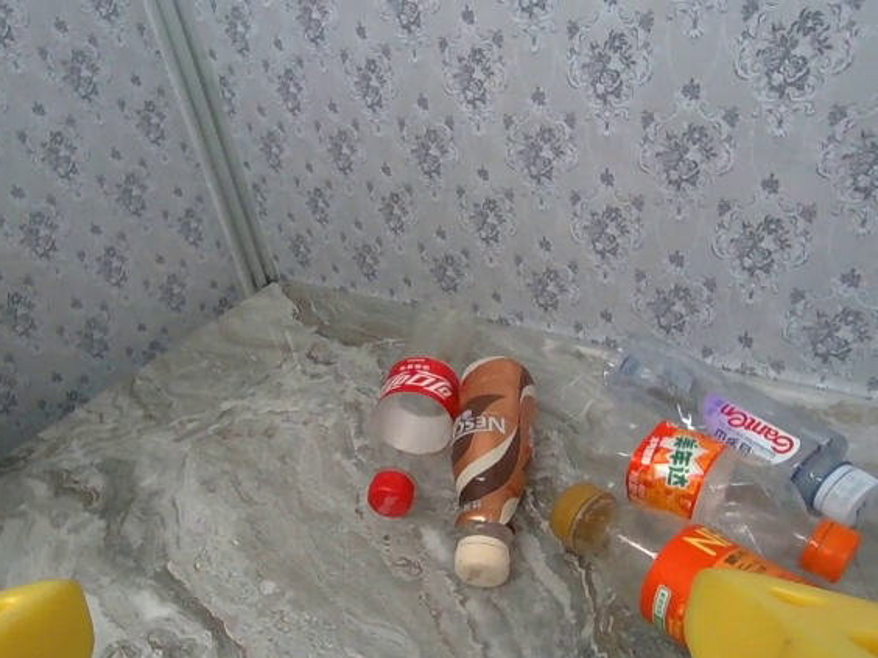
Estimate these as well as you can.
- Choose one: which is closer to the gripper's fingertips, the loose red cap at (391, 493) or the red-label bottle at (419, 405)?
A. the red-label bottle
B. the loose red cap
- B
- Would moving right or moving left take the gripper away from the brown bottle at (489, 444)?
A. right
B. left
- B
